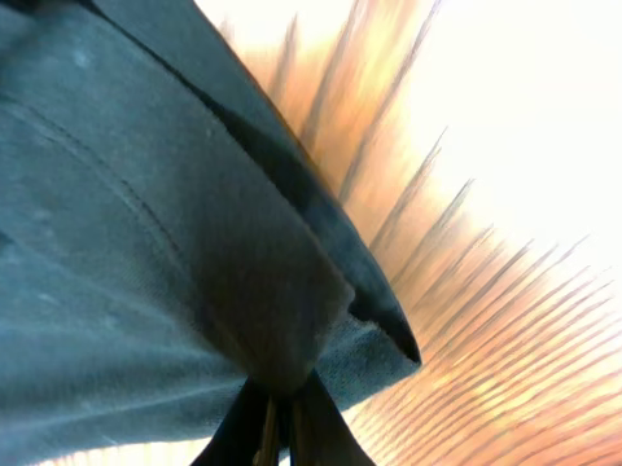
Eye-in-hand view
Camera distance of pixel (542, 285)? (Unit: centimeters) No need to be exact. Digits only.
10

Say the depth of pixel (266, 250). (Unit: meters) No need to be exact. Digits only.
0.09

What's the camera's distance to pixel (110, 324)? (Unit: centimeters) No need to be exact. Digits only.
11

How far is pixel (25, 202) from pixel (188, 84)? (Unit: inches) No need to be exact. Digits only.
2

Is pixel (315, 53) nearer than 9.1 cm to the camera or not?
Yes

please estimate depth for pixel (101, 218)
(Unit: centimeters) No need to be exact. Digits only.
9

